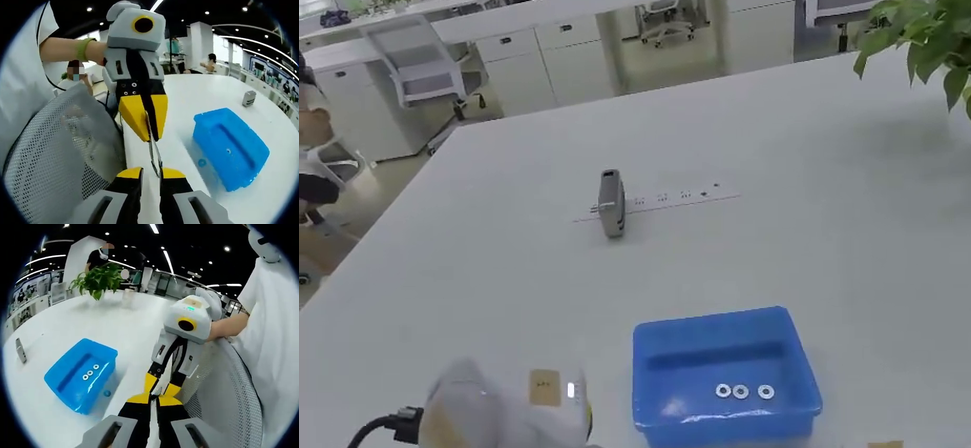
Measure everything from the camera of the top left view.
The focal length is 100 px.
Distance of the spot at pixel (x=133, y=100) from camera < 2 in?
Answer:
No
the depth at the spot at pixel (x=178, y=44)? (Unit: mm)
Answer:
Estimated at 1522 mm.
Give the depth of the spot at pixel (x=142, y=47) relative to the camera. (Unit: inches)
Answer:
4.9 in or so.
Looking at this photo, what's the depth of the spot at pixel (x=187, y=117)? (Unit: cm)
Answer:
Depth: 27.2 cm.
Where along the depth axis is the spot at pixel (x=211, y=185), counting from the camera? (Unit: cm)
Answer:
Approximately 11.0 cm.
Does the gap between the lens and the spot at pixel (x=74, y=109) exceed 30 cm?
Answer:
No
